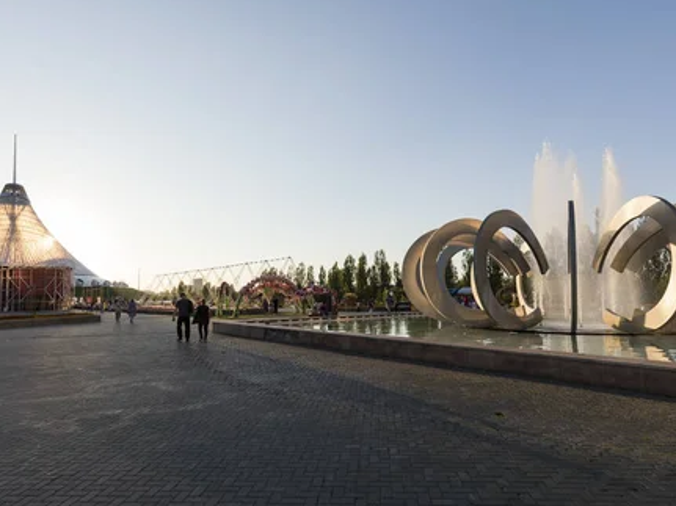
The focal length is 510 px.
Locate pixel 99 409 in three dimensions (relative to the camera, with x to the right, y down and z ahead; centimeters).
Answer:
(-332, 220, 710)

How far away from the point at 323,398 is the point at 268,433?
2.03 m

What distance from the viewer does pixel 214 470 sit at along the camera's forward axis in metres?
4.62

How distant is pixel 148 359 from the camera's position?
1259cm

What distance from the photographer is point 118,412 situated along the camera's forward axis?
6.89 metres

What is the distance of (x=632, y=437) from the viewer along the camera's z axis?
5516mm

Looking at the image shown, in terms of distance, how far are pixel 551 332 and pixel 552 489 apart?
1407cm

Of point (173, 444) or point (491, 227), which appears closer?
point (173, 444)

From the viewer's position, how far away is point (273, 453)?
16.7 ft

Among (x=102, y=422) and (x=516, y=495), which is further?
(x=102, y=422)

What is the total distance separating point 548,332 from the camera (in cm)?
1709

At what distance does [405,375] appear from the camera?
9913 millimetres

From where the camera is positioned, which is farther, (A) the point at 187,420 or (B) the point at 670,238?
(B) the point at 670,238

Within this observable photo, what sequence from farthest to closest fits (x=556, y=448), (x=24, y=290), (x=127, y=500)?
(x=24, y=290) > (x=556, y=448) > (x=127, y=500)

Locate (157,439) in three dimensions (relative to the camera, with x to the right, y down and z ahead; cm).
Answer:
(-200, 208, 564)

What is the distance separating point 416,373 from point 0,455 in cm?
702

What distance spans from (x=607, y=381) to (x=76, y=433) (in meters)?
7.76

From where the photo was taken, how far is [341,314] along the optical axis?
3648 centimetres

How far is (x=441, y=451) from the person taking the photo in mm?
5102

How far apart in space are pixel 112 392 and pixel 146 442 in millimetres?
3273

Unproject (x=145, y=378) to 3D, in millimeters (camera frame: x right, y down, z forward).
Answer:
(-3691, 2416, 9757)

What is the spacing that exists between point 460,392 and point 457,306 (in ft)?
35.1

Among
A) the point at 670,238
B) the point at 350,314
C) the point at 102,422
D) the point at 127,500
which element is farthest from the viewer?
the point at 350,314
